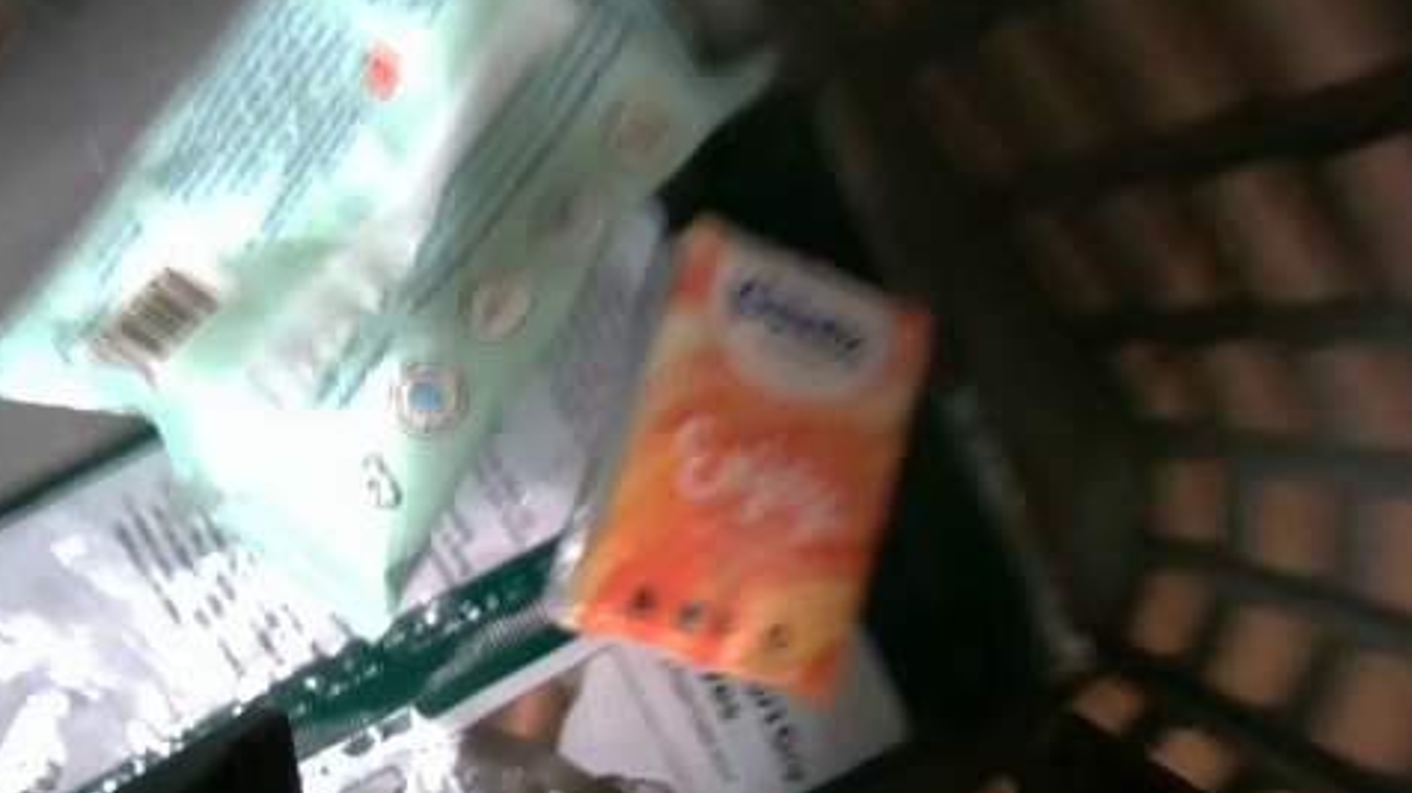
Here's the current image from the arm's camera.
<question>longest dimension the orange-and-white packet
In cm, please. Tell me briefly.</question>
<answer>Around 7.2cm, longest side.</answer>
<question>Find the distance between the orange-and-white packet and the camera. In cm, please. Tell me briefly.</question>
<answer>Maybe 16.1cm.</answer>
